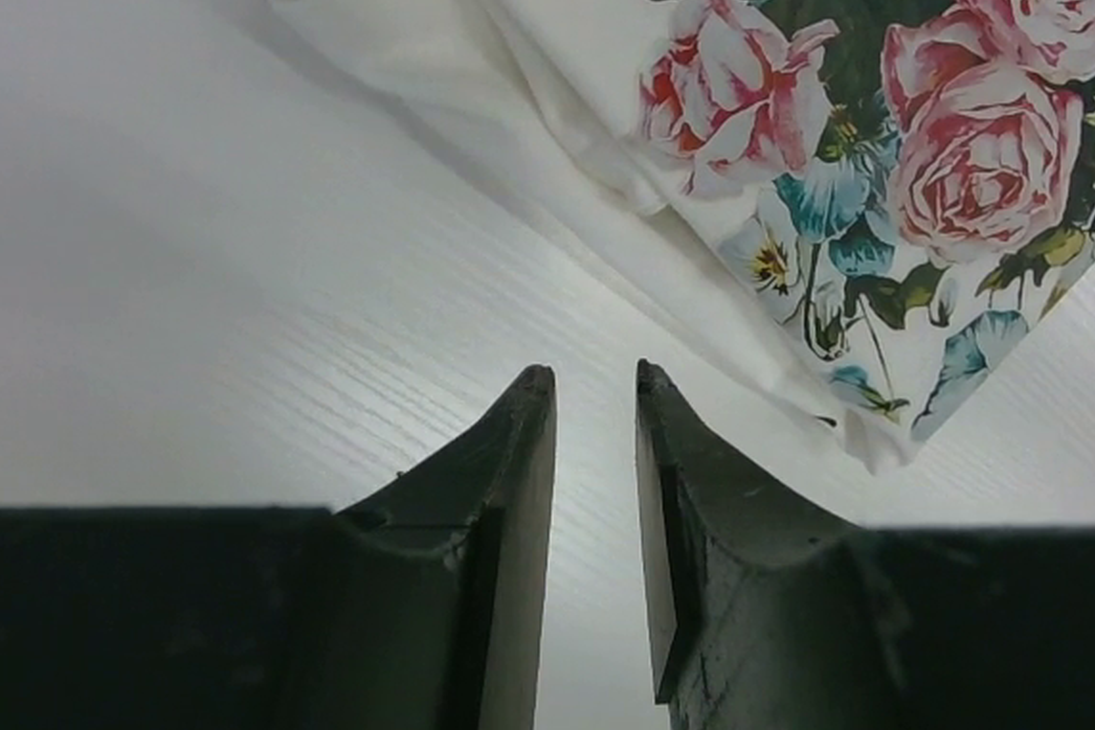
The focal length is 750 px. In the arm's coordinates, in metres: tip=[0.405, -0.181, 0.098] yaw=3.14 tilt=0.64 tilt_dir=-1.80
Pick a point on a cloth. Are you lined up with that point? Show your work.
Cloth: pixel (887, 56)
Going straight down, the gripper lands at: (553, 290)
Offset right in the picture ≈ 0.090 m
Offset up in the picture ≈ 0.066 m
Picture right, in the arm's axes = (cos(yaw), sin(yaw)) = (cos(3.14), sin(3.14)) = (-1.000, 0.002)
Picture up, in the arm's axes = (-sin(yaw), cos(yaw)) = (-0.002, -1.000)
Move = offset right × picture right + offset up × picture up = 0.090 × (-1.000, 0.002) + 0.066 × (-0.002, -1.000) = (-0.090, -0.066) m
Target = tip + move = (0.405, -0.181) + (-0.090, -0.066) = (0.315, -0.247) m
Distance to move = √((-0.090)² + (-0.066)²) = 0.112 m
Lined up (within 0.02 m)? 0.112 ≥ 0.02, so no
